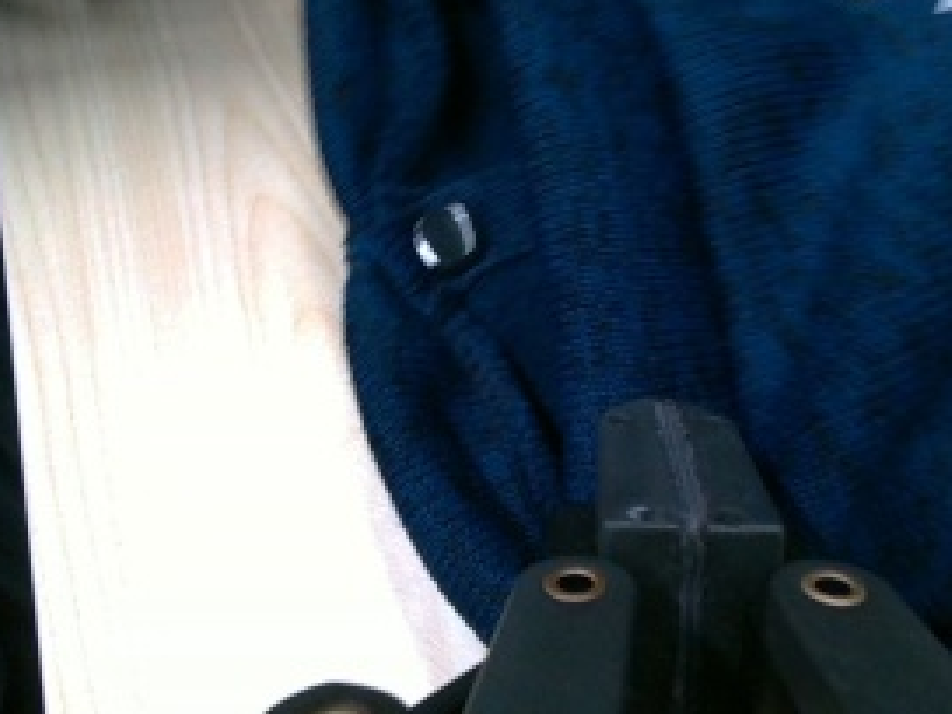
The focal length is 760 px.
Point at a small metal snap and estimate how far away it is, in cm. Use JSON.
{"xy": [442, 236], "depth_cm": 16.8}
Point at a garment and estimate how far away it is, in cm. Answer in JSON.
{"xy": [925, 250], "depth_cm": 14.0}
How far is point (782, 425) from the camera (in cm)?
12.6
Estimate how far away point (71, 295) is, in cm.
19.0
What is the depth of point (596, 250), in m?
0.15
